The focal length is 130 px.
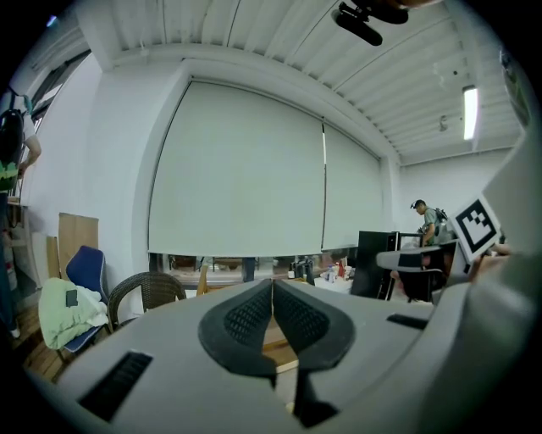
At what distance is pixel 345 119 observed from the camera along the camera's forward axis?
1.524 meters

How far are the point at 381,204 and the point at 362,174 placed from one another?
0.967m

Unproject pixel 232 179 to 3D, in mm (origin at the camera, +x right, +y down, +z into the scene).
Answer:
(-343, -341, 1091)

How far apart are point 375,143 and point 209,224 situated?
10.304 ft

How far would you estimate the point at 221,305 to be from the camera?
65 mm

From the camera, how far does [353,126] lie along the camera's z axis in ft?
5.379

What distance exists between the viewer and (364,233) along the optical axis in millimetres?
1389

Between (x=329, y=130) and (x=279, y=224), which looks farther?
(x=329, y=130)

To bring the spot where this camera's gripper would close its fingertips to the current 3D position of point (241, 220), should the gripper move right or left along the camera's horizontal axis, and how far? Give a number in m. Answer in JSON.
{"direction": "left", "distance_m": 0.267}

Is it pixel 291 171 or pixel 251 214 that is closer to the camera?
pixel 251 214

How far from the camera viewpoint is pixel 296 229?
1344 mm

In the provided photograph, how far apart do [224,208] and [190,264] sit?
2.857 feet

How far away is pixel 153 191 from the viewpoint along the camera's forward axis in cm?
82.8

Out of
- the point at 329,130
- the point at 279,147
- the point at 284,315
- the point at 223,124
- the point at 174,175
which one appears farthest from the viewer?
the point at 329,130

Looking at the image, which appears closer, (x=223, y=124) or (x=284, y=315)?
(x=284, y=315)

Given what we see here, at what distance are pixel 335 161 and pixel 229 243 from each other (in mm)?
1738

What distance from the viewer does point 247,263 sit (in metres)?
1.185

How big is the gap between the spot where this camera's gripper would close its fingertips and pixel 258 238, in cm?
108.5

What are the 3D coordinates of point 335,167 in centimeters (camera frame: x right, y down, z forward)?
(91.3, -70.8, 163.0)

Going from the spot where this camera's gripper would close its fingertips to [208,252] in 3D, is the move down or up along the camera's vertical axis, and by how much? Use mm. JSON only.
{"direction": "down", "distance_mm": 240}

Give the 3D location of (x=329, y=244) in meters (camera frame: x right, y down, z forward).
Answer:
(0.758, 0.349, 1.549)

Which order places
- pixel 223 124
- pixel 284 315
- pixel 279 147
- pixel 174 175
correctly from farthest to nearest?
pixel 279 147
pixel 223 124
pixel 174 175
pixel 284 315

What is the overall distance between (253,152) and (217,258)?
47.24 inches

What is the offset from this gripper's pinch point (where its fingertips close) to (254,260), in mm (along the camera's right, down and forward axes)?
(-169, 368, 1097)

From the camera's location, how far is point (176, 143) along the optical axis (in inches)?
35.01

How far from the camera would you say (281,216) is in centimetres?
127.4

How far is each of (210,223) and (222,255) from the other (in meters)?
0.296
